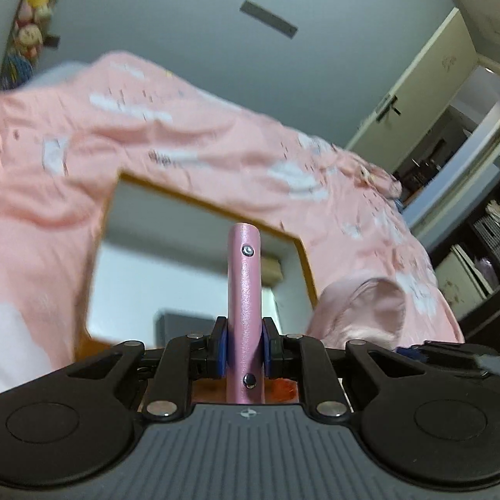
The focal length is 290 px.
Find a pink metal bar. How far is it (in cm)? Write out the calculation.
Pixel: (245, 291)
Edge pixels: (227, 313), (261, 313)
Span in the image = 261 - 227 = 34 px
Real span ≈ 1.6 cm
Depth = focal length · real span / span in the image = 290 · 1.6 / 34 = 13.6 cm
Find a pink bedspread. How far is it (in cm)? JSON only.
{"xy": [33, 190], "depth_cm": 30.5}
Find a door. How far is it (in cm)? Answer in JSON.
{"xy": [421, 101], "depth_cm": 174.6}
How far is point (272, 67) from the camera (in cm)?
167.8
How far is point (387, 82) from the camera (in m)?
1.785
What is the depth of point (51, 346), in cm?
20.9
